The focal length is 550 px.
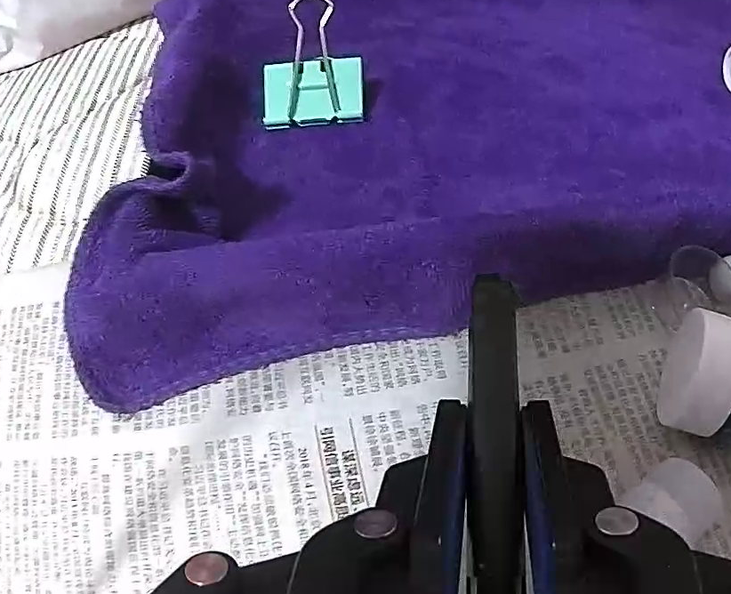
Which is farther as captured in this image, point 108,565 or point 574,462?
point 108,565

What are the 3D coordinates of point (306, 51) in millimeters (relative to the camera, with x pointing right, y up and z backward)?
(-34, 121, -254)

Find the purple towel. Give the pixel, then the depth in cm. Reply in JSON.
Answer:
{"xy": [544, 159], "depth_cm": 20.1}

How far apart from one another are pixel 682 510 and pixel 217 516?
0.128 meters

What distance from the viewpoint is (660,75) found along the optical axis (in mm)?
234

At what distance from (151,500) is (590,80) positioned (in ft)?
0.822

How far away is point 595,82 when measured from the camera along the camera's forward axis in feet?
0.755

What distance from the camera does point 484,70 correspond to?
236mm

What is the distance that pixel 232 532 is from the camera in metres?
0.139

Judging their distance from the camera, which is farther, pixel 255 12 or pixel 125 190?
pixel 255 12

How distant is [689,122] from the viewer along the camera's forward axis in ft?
0.696

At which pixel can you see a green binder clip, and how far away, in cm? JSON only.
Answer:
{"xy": [315, 92], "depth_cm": 21.4}

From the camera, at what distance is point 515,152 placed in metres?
0.204

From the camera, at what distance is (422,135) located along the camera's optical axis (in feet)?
0.693

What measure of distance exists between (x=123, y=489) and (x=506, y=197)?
6.38 inches

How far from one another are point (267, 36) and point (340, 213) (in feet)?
0.412

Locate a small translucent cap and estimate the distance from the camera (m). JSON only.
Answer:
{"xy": [664, 501], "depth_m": 0.122}

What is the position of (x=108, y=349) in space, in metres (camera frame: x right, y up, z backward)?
(-0.078, -0.016, -0.152)

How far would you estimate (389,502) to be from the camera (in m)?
0.090
